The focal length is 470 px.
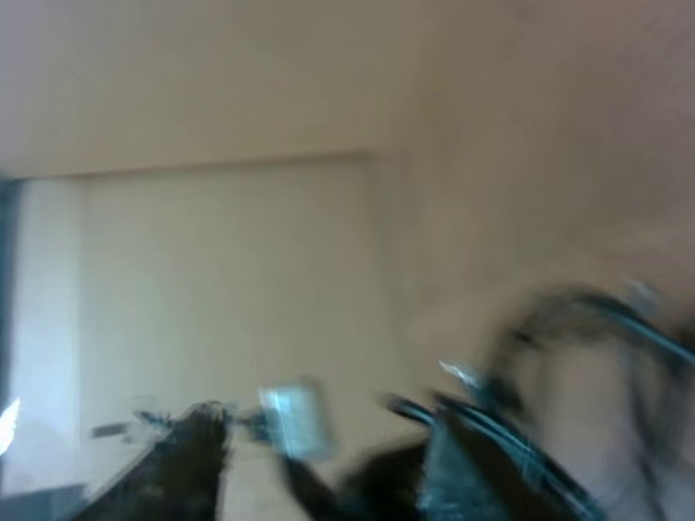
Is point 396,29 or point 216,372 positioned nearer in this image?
point 396,29

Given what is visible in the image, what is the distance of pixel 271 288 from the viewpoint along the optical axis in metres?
1.02

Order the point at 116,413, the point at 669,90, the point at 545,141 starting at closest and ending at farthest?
the point at 669,90, the point at 545,141, the point at 116,413

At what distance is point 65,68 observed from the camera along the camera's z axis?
0.64 meters

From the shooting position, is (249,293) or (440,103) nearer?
(440,103)

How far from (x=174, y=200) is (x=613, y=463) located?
948 millimetres

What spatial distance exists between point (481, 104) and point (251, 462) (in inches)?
29.95

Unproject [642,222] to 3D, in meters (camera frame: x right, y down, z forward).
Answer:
(0.185, -0.024, 0.299)

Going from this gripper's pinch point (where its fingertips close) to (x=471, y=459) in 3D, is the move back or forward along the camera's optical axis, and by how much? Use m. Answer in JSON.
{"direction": "back", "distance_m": 0.021}

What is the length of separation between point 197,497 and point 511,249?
0.44 metres

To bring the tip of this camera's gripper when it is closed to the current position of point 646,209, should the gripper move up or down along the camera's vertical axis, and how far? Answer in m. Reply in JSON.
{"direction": "up", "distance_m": 0.066}

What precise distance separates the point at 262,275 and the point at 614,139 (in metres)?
0.81

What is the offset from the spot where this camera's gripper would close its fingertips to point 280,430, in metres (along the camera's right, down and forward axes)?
(-0.034, 0.058, 0.160)

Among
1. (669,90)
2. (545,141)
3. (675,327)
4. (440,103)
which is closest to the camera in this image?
(669,90)

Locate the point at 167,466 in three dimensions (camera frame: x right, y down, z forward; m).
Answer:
(-0.026, 0.030, 0.068)

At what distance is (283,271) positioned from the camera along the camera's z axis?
103.0cm

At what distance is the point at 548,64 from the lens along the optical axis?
0.37 meters

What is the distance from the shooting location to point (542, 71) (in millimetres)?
381

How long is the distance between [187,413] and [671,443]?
2.801 ft

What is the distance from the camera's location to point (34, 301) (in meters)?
0.97

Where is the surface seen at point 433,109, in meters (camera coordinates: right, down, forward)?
(0.117, -0.206, 0.642)

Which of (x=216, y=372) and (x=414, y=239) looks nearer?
(x=414, y=239)

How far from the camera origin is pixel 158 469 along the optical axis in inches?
2.63

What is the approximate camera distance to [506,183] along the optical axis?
47.0cm

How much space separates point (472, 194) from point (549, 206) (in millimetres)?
159

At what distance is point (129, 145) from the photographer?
887 millimetres

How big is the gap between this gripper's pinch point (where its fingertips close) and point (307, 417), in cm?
17.1
